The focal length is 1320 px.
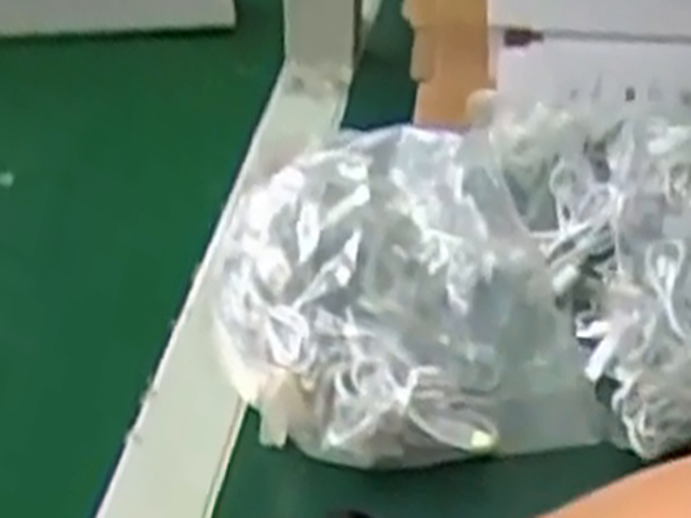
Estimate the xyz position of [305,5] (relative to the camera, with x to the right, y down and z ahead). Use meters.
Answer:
(-0.024, -0.154, 0.814)

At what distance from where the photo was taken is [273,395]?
1.695 feet

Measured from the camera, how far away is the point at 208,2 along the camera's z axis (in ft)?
2.726

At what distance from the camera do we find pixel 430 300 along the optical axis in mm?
579

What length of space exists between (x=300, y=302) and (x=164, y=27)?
35.7 cm

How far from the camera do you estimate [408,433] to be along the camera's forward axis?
514mm

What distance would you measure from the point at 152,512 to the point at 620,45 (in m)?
0.396

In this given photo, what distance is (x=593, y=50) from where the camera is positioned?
0.702 meters

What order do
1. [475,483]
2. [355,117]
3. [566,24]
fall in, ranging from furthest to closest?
[355,117] → [566,24] → [475,483]

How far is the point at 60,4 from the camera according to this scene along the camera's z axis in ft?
2.844

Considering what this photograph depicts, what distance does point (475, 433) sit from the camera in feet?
1.683

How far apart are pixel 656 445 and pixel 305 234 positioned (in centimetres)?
17.2

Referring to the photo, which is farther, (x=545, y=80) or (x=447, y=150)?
(x=545, y=80)

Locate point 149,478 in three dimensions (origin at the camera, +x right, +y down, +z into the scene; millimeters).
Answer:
(-117, 132, 811)

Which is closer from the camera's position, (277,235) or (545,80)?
(277,235)

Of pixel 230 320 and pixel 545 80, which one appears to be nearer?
pixel 230 320

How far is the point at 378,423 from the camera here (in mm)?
513

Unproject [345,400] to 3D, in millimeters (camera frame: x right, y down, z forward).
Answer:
(0, 55, 511)

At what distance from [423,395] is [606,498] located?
0.567 feet

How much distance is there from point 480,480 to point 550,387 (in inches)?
1.88

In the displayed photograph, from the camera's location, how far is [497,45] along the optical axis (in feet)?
2.440

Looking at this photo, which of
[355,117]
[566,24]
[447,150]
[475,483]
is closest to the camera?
[475,483]

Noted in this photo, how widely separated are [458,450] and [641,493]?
18.3 centimetres
